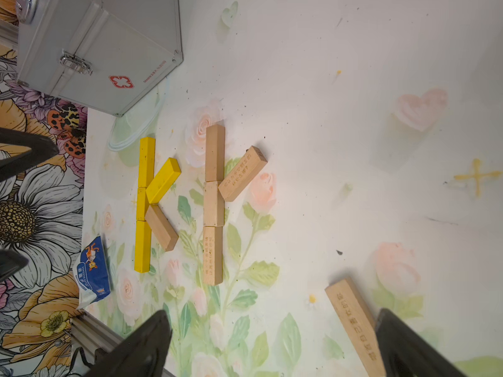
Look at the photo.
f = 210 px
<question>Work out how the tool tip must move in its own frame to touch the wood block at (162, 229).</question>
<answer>The fingertips will meet the wood block at (162, 229) after a gripper-frame move of 18.9 centimeters to the left, 12.2 centimeters down and 23.8 centimeters forward.</answer>
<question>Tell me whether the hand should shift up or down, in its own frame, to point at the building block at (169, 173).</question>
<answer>For pointing at the building block at (169, 173), the required vertical shift in the gripper's own frame is down.</answer>
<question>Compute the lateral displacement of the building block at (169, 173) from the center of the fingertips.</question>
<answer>Just about 17.7 centimeters to the left.</answer>
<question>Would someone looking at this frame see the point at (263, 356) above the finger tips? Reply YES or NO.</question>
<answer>NO.</answer>
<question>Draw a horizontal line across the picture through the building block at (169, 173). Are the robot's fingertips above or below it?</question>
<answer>In the picture, the robot's fingertips are below the building block at (169, 173).</answer>
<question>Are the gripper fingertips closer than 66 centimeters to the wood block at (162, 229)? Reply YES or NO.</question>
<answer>YES</answer>
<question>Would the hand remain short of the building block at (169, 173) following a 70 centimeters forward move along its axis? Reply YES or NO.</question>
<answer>NO</answer>
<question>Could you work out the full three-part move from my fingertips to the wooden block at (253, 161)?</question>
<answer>The fingertips need to go 2.5 centimeters to the left, 0.7 centimeters up and 19.0 centimeters forward.</answer>
